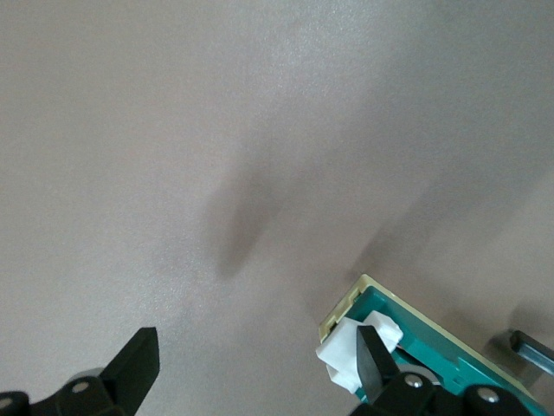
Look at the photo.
Measured point to point, the surface at (483, 175) and the surface at (265, 223) are 12 centimeters apart.
The depth of the surface at (316, 224) is 19 centimeters.
The distance from the surface at (394, 120) to the surface at (316, 224) is 7 centimeters.
From the viewpoint of this photo, the surface at (284, 162) is 18 centimeters away.
The surface at (493, 181) is at a depth of 18 centimeters.
Taking depth into account, the surface at (494, 371) and the surface at (284, 162) are 16 centimeters apart.
